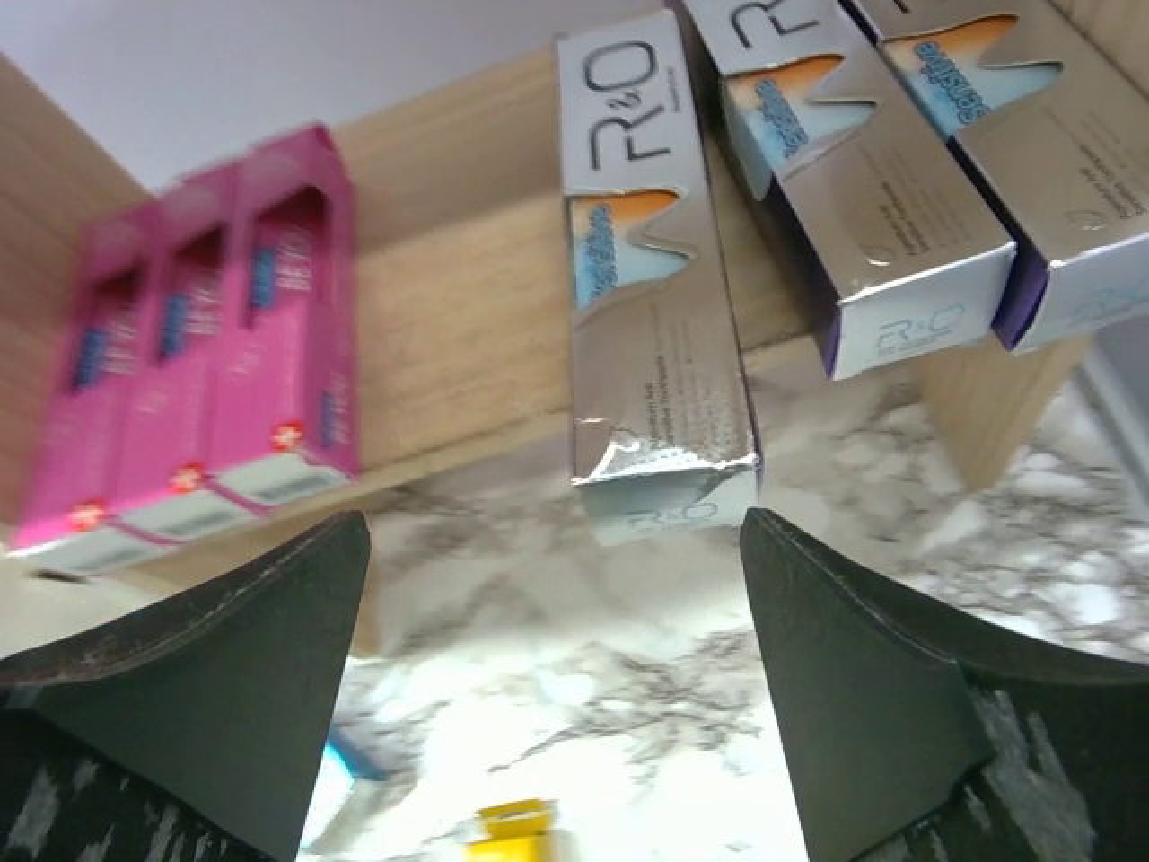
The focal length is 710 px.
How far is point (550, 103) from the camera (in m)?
0.32
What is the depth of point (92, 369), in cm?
26.6
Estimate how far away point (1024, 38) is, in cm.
21.0
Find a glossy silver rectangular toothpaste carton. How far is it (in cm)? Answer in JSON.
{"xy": [668, 458], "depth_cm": 18.0}
